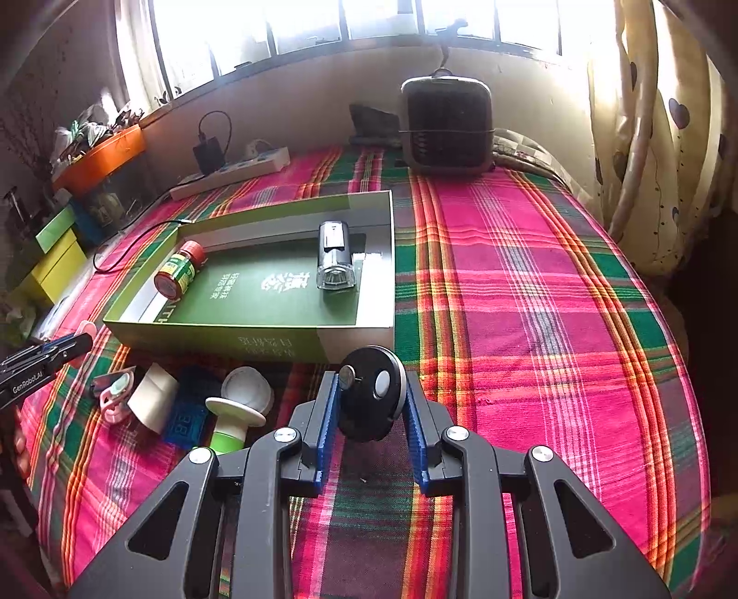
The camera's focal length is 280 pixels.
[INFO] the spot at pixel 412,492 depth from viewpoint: 4 inches
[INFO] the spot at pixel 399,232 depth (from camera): 10 inches
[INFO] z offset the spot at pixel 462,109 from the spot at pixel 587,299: 4 inches
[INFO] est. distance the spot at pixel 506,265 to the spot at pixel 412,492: 7 inches
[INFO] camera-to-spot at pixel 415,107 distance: 11 inches
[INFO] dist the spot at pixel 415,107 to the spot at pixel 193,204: 16 inches
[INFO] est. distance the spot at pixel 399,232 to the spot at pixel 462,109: 7 inches
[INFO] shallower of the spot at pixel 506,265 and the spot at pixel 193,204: the spot at pixel 506,265
